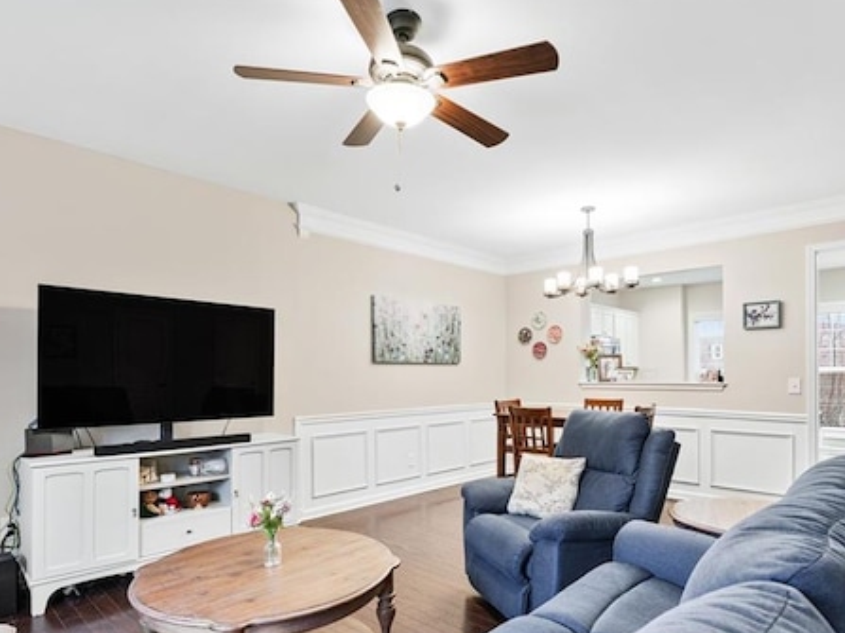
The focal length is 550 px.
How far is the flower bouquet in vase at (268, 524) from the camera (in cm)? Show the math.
Edge pixels: (276, 494), (265, 566)
True size ≈ 30.7 cm
Size in the image = √((276 − 265)² + (566 − 494)²) = 73 px
Depth = focal length × true size / size in the image = 550 × 30.7 / 73 = 231.3 cm
